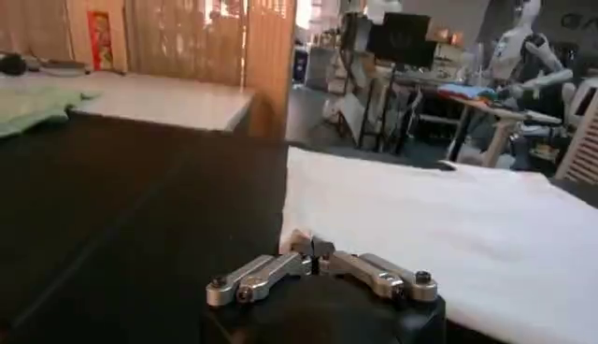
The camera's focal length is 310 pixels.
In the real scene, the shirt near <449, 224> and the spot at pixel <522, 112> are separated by 1.56 m, point to point.
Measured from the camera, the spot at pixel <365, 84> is 3.77 m away.
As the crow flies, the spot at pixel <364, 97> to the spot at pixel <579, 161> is 2.57 m.
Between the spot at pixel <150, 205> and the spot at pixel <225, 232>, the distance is 0.12 m.
